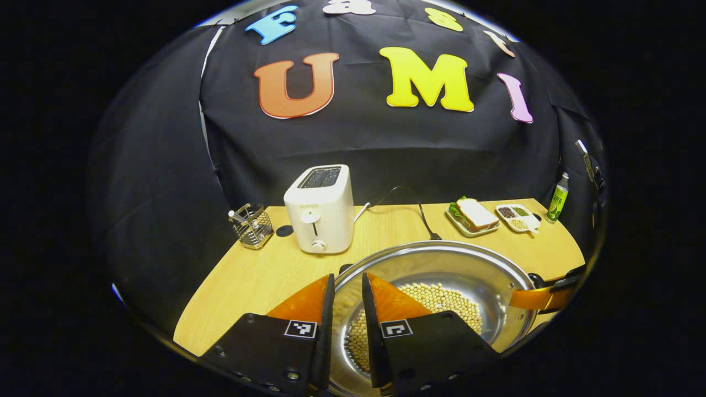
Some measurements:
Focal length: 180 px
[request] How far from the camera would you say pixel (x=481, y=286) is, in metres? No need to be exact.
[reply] Maybe 0.17 m.
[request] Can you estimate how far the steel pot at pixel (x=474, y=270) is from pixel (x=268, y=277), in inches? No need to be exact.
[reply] My estimate is 15 in.
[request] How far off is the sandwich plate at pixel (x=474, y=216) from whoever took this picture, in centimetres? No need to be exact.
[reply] The sandwich plate at pixel (x=474, y=216) sits about 38 cm away.
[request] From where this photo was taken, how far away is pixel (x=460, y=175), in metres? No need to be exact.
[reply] Around 0.56 m.
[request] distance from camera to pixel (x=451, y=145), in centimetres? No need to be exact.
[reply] That's 52 cm.
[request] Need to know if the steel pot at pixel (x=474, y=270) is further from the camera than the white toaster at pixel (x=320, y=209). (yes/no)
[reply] no
